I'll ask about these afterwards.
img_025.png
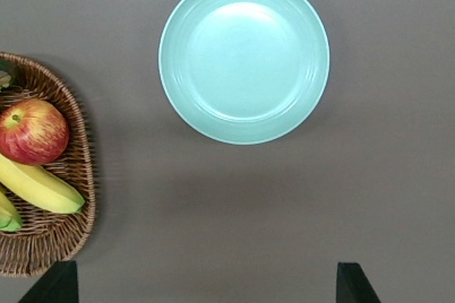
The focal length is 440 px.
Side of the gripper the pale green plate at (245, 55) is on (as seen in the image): right
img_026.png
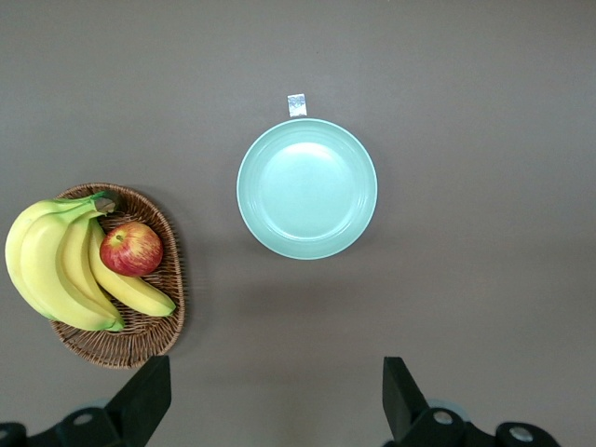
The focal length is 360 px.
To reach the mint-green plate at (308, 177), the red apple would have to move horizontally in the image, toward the right.
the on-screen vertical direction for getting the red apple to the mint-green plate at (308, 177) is up
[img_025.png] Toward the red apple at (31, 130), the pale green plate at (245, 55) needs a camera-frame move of 9 inches to the left, 3 inches down and 2 inches back.
